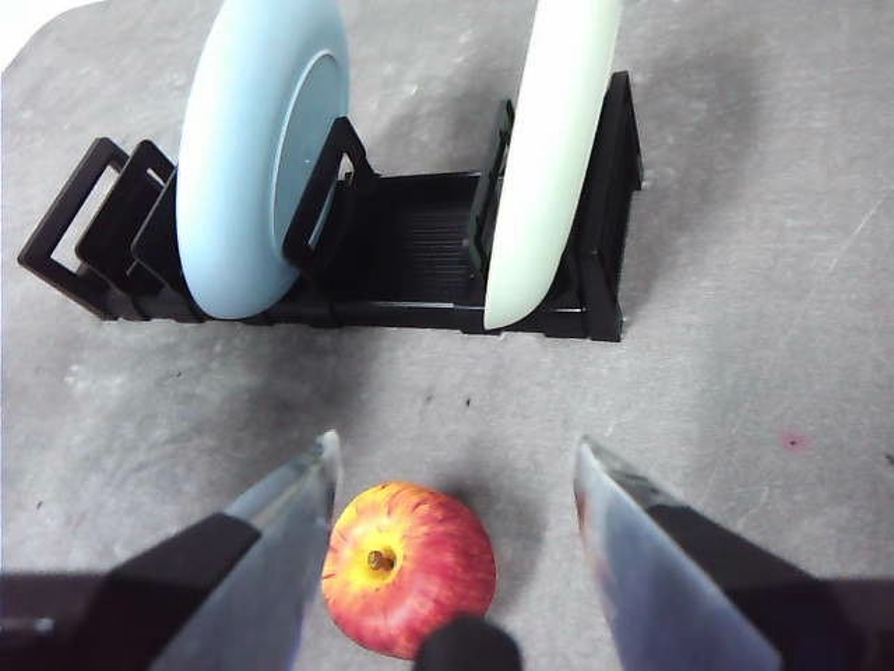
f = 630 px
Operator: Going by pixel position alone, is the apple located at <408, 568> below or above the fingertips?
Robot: In the 2D image, the apple located at <408, 568> is below the fingertips.
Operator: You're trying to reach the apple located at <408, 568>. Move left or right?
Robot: It's left for the apple located at <408, 568>.
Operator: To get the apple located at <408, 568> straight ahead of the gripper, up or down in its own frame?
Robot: Go down.
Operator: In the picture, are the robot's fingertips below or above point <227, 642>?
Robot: In the picture, the robot's fingertips are above point <227, 642>.
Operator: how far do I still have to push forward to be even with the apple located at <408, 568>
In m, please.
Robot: 0.083 m forward.
